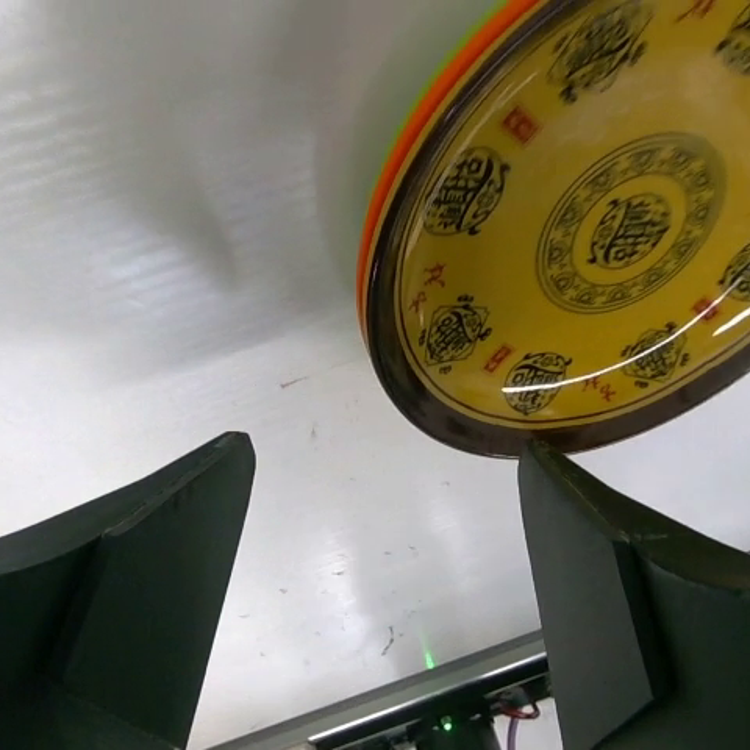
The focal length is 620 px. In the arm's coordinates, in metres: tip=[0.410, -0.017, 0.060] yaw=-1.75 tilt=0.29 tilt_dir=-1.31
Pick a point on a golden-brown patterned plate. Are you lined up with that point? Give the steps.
Golden-brown patterned plate: at (636, 186)
Going straight down, the gripper lands at: (345, 329)
Error right in the image ≈ 0.074 m
Error up in the image ≈ 0.044 m
Image right, in the arm's axes = (cos(yaw), sin(yaw)) = (cos(-1.75), sin(-1.75)) = (-0.178, -0.984)
Image up, in the arm's axes = (-sin(yaw), cos(yaw)) = (0.984, -0.178)
Move = error right × image right + error up × image up = 0.074 × (-0.178, -0.984) + 0.044 × (0.984, -0.178) = (0.030, -0.081) m
New position = tip + move = (0.410, -0.017) + (0.030, -0.081) = (0.440, -0.098) m
Distance to move = √(0.030² + (-0.081)²) = 0.086 m
Lined up (within 0.02 m)? 0.086 ≥ 0.02, so no
